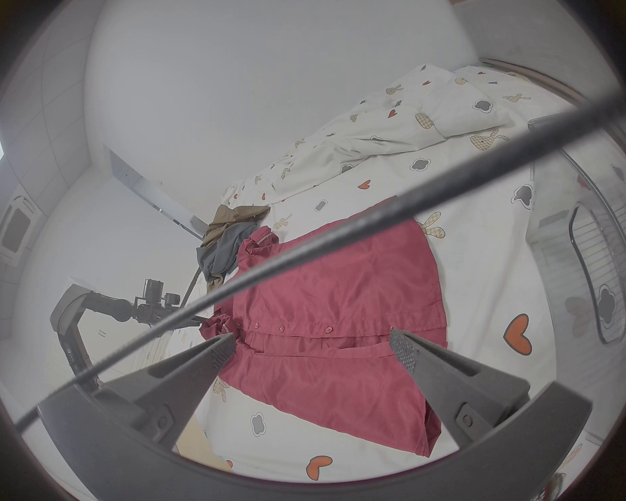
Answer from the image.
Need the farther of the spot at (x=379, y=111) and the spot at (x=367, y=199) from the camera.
The spot at (x=379, y=111).
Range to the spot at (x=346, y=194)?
43.5 centimeters.
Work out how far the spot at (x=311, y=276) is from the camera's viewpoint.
34.3 centimeters.
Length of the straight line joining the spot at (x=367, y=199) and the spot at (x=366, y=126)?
26.8 centimeters.
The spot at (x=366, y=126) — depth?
43.7 centimeters.
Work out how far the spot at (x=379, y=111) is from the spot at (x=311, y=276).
59.5 centimeters.
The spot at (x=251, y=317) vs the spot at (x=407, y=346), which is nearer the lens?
The spot at (x=407, y=346).
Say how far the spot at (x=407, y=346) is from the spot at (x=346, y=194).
41.2 centimeters.
